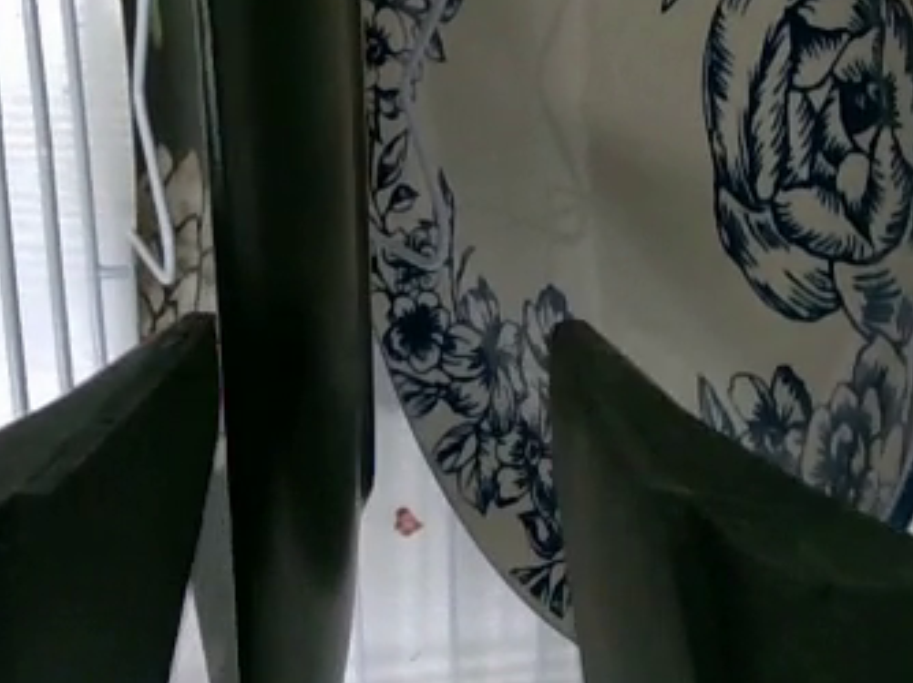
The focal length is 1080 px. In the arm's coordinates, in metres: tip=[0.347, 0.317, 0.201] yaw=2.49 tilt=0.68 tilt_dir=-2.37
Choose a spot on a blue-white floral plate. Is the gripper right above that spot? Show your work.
Blue-white floral plate: pixel (676, 6)
Going straight down, the gripper lands at: (339, 149)
Error right in the image ~ 0.055 m
Error up in the image ~ 0.045 m
Image right, in the arm's axes = (cos(yaw), sin(yaw)) = (cos(2.49), sin(2.49)) = (-0.795, 0.606)
Image up, in the arm's axes = (-sin(yaw), cos(yaw)) = (-0.606, -0.795)
Move = error right * image right + error up * image up = 0.055 * (-0.795, 0.606) + 0.045 * (-0.606, -0.795) = (-0.071, -0.002) m
New position = tip + move = (0.347, 0.317) + (-0.071, -0.002) = (0.276, 0.315) m
Length of the move = sqrt((-0.071)**2 + (-0.002)**2) = 0.071 m
Lined up (within 0.02 m)? 0.071 >= 0.02, so no
